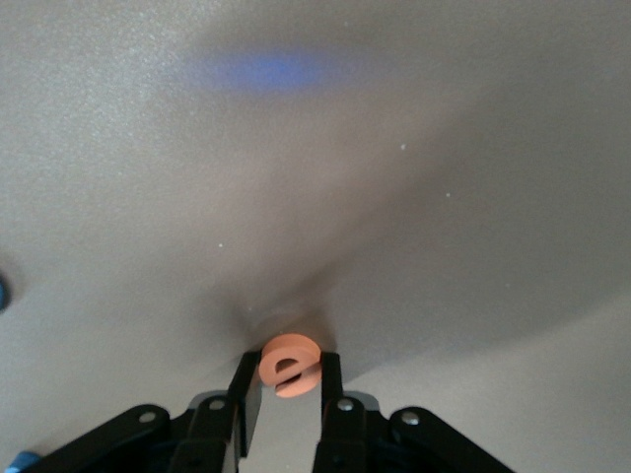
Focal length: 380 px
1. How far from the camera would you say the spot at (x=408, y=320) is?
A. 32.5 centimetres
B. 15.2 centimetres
B
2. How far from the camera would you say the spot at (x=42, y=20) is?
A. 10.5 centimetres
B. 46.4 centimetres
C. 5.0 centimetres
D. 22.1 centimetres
A
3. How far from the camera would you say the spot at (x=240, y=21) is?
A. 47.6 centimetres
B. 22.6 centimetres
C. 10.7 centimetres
C
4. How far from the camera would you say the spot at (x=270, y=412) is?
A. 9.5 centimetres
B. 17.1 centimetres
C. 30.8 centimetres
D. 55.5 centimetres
B
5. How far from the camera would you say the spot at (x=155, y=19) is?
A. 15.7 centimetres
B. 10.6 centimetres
B
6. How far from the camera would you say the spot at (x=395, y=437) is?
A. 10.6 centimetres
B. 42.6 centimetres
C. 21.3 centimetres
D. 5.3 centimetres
A
